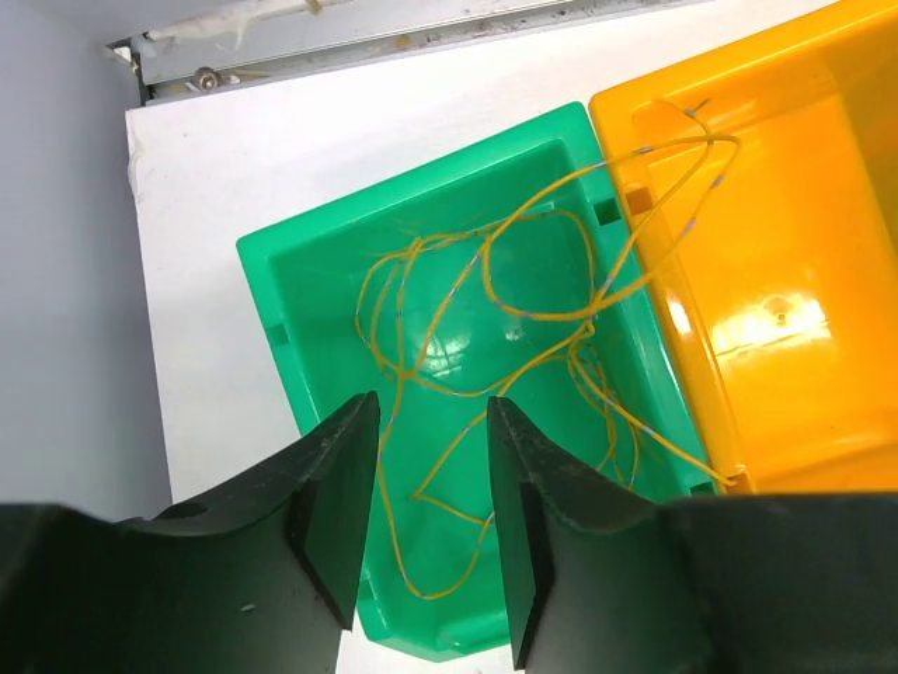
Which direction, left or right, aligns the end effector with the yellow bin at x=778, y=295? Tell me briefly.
To grasp the yellow bin at x=778, y=295, the jaws have to slide right.
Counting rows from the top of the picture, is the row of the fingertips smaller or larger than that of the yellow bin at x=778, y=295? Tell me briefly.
The row number is larger for the fingertips.
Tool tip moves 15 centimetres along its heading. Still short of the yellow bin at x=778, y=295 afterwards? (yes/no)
No
